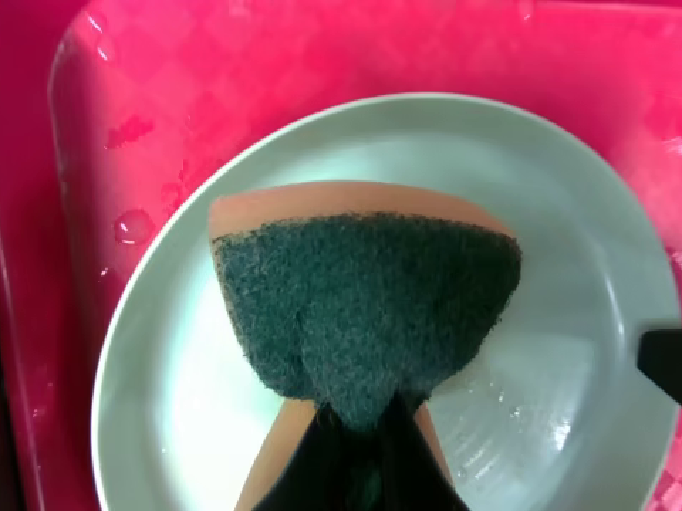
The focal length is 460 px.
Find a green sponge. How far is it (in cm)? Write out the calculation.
Pixel: (367, 295)
Edge pixels: (237, 334), (503, 307)
Apparent size = √((503 − 237)² + (334 − 307)²) = 267 px
Real size ≈ 5.2 cm
Distance from the camera = focal length × real size ÷ apparent size = 460 × 5.2 ÷ 267 = 9.0 cm
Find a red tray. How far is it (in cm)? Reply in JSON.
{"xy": [117, 101], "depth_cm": 12.5}
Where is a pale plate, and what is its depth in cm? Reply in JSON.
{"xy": [556, 419], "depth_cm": 17.3}
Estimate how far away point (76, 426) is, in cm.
12.9
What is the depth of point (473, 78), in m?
0.149
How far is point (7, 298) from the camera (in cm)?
11.2
